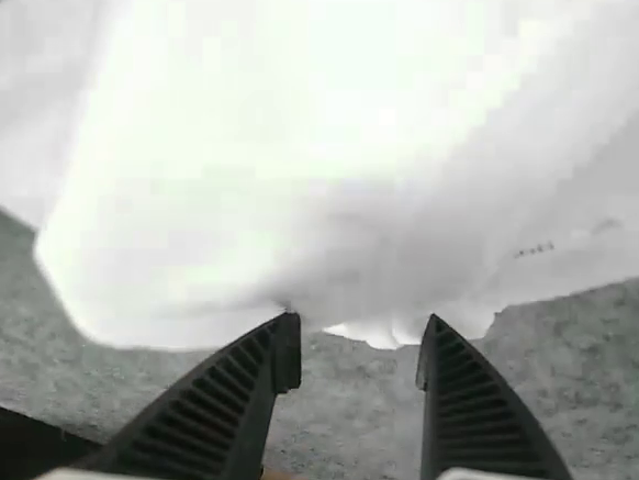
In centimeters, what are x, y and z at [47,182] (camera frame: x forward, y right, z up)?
(13.4, -7.1, 1.5)

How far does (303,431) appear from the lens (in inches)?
8.49

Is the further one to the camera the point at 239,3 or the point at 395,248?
the point at 395,248

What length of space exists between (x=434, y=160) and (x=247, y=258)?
0.060 meters

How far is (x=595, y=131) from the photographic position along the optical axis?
10.7cm

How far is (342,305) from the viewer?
15.1 cm

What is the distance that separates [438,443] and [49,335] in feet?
0.507

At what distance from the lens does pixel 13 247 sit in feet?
0.501

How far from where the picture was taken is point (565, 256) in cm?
13.1

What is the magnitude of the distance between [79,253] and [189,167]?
0.168ft

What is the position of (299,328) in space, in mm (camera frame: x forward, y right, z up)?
(128, -5, -23)

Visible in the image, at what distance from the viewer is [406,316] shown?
14.9 centimetres

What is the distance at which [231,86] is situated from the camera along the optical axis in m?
0.110

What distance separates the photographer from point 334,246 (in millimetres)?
136

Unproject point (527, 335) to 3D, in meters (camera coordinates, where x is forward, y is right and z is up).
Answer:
(0.154, 0.066, -0.030)

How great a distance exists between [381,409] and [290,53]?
0.144m

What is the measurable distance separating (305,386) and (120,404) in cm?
8.6

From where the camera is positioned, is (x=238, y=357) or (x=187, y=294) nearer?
(x=238, y=357)

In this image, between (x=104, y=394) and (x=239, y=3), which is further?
(x=104, y=394)

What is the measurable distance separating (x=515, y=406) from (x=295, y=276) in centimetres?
7.2

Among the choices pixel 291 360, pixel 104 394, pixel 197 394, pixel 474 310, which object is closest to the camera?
pixel 197 394

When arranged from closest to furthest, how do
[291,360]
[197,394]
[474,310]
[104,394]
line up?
1. [197,394]
2. [291,360]
3. [474,310]
4. [104,394]

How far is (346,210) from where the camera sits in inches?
5.02
